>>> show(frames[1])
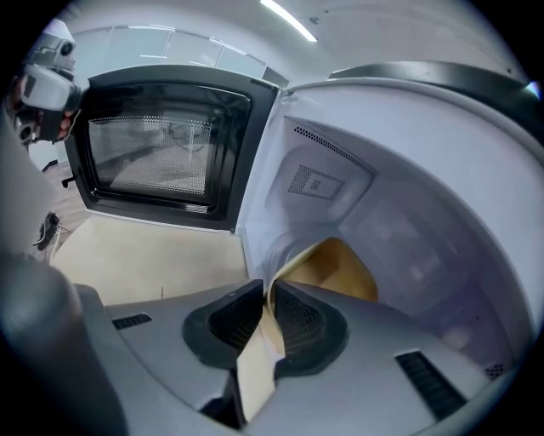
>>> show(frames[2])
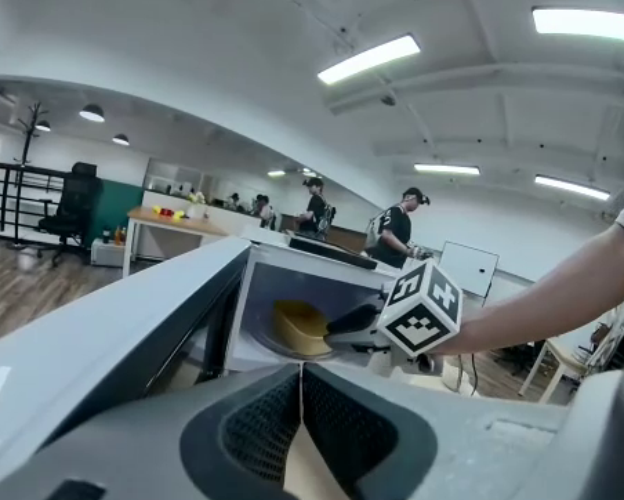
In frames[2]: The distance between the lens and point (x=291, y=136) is 134 inches.
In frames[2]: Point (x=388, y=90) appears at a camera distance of 86 inches.
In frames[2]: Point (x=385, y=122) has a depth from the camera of 145 inches.
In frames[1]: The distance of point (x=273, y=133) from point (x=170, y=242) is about 9 inches.
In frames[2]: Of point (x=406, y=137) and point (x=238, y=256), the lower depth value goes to point (x=238, y=256).
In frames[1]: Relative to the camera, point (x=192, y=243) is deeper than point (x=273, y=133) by 3 inches.
